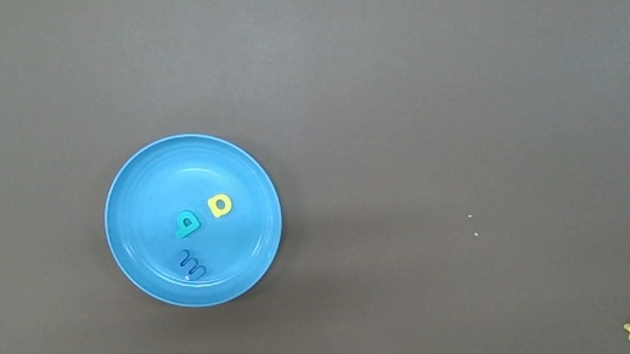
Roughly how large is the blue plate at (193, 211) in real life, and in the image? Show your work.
Physical size ≈ 19.7 cm
Edges: (105, 220), (281, 220)
Apparent size = 281 - 105 = 176 px
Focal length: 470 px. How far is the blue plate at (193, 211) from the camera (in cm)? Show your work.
Depth = focal length × physical size / apparent size = 470 × 19.7 / 176 = 52.6 cm
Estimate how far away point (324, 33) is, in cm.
51.4
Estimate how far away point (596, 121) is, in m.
0.530
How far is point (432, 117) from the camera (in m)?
0.529
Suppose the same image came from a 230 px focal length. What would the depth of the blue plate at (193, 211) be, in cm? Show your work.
Depth = focal length × physical size / apparent size = 230 × 19.7 / 176 = 25.7 cm
